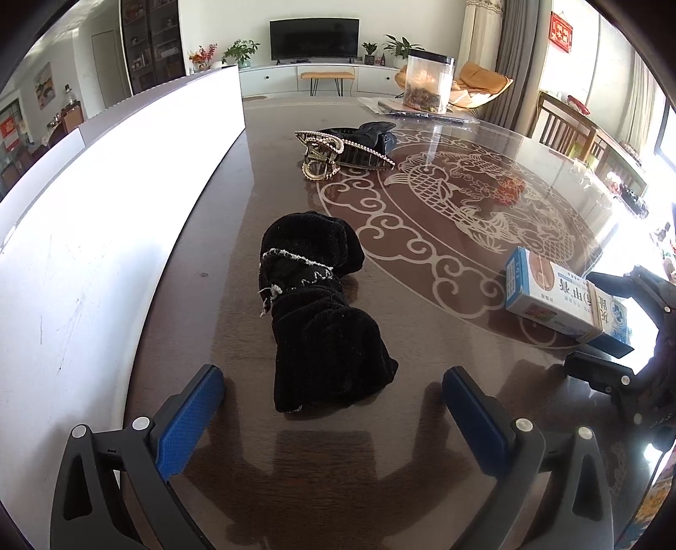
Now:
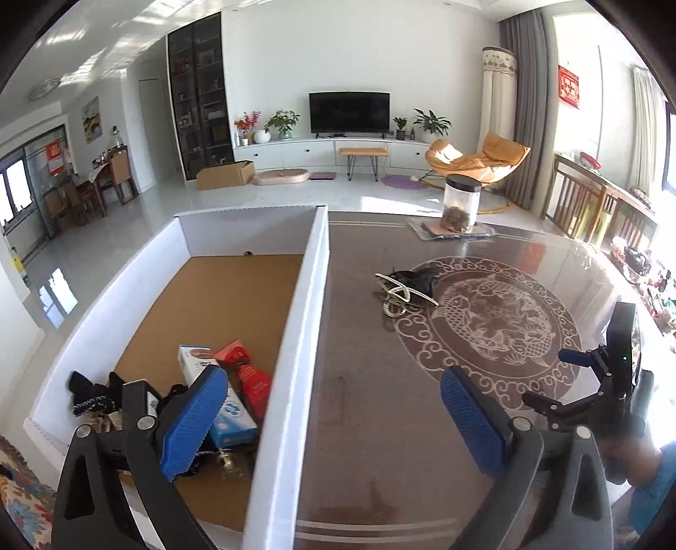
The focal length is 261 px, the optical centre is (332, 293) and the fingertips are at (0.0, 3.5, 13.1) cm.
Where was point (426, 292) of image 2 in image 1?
[373, 147]
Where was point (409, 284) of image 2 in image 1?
[345, 138]
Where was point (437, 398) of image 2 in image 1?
[392, 306]
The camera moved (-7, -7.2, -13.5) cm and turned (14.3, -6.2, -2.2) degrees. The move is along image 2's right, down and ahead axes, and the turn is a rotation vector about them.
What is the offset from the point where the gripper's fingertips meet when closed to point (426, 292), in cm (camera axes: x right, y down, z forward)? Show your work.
Match in image 1: (373, 147)
Lens distortion: too large to triangulate
Estimated depth: about 35.4 cm
Right of the camera: about 13.4 cm
Down from the camera: about -0.1 cm
Offset = (right, down, depth) - fingertips = (13.4, -0.1, 35.4) - (0.0, 3.5, 13.1) = (13.4, -3.6, 22.3) cm
Between the fingers? no
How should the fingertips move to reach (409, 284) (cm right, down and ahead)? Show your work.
Match in image 1: (345, 138)
Lens distortion: too large to triangulate
Estimated depth: about 36.4 cm
Right of the camera: about 11.1 cm
Down from the camera: about -1.3 cm
Offset = (right, down, depth) - fingertips = (11.1, -1.3, 36.4) - (0.0, 3.5, 13.1) = (11.1, -4.8, 23.3) cm
Between the fingers? no
